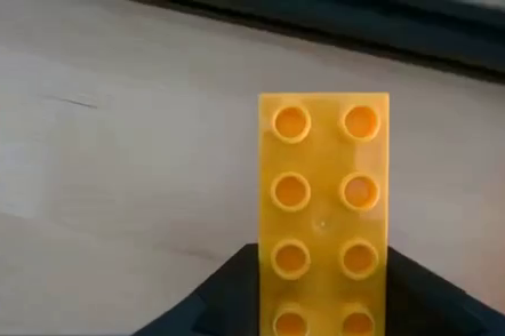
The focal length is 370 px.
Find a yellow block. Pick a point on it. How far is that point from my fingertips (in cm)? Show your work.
Where the fingertips would meet: at (313, 267), depth ≈ 10.9 cm
Yellow block: at (323, 129), depth ≈ 9.0 cm
Ahead = object depth - fingertip depth = 9.0 - 10.9 = -1.9 cm
Right of the fingertips ≈ 0.1 cm
Down from the fingertips ≈ -3.7 cm
Straight-line distance = sqrt(ahead^2 + right^2 + down^2) = sqrt((-1.9)^2 + 0.1^2 + (-3.7)^2) = 4.2 cm
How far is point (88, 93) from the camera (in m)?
0.160
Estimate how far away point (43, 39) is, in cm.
15.9
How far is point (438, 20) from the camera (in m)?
0.141
